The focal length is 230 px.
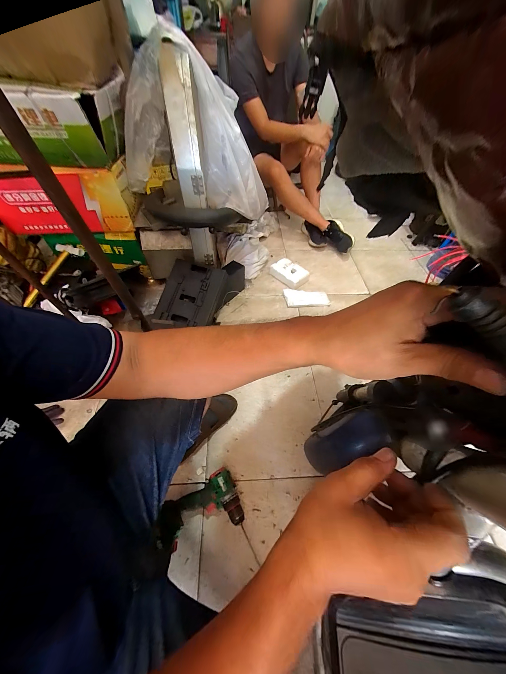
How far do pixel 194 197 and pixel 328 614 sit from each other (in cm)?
107.4

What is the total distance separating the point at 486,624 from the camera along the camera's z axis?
306 mm

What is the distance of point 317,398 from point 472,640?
0.584 metres

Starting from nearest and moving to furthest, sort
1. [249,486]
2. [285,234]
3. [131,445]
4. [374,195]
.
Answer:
[131,445] → [374,195] → [249,486] → [285,234]

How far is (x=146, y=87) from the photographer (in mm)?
636

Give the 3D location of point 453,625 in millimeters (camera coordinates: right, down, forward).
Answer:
(274, 394, 313)

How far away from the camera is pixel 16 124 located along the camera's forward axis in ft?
1.147

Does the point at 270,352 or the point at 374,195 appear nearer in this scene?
the point at 270,352

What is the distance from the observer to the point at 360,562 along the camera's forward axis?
16.5 centimetres

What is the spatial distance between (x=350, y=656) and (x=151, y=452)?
397mm

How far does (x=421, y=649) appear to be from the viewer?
0.310m

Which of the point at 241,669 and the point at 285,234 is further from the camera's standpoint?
the point at 285,234

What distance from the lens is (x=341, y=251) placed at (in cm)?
134.9

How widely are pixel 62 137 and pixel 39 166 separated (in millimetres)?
565

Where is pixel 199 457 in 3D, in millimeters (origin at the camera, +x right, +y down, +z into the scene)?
(-169, 385, 727)

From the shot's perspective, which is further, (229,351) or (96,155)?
(96,155)

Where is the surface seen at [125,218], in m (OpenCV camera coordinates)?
(-0.548, -0.509, 0.980)

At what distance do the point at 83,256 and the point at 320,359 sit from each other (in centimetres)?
130.7

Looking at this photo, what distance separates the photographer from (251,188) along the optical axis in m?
0.857

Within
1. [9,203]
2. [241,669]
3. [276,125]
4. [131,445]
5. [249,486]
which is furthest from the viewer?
[276,125]

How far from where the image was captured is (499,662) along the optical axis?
294mm

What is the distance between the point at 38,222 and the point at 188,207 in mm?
689

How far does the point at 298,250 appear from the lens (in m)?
1.400
